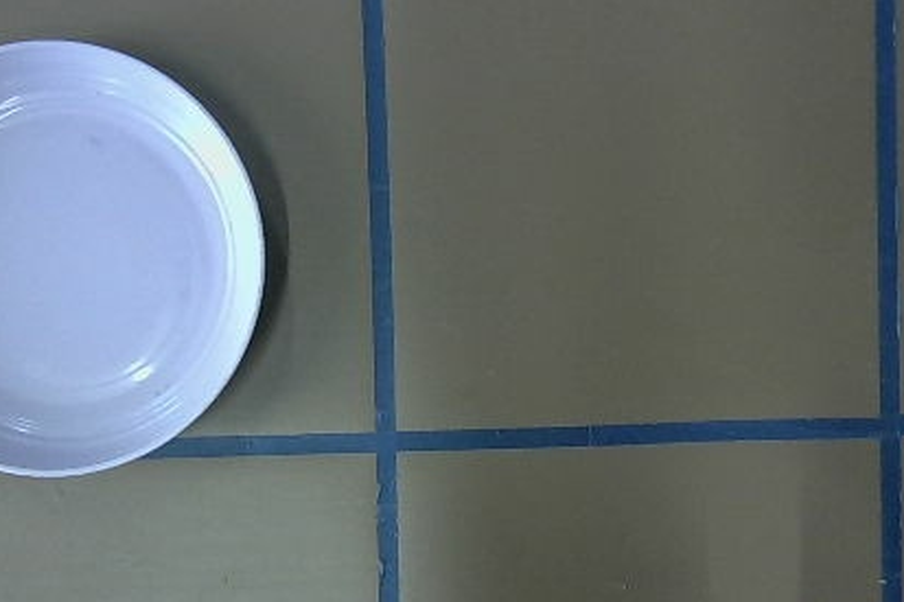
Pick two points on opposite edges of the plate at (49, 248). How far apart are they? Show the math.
Actual size: about 19.7 cm
Opposite edges: (49, 42), (49, 473)
Size in pixels = 473 - 42 = 431 px
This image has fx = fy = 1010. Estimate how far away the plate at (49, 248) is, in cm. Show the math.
Depth = focal length * actual size / size in pixels = 1010 * 19.7 / 431 = 46.2 cm
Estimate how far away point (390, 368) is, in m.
0.484
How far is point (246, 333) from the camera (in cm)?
46.0
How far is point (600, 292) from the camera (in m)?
0.482
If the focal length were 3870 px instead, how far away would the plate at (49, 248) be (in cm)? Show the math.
Depth = focal length * actual size / size in pixels = 3870 * 19.7 / 431 = 176.9 cm
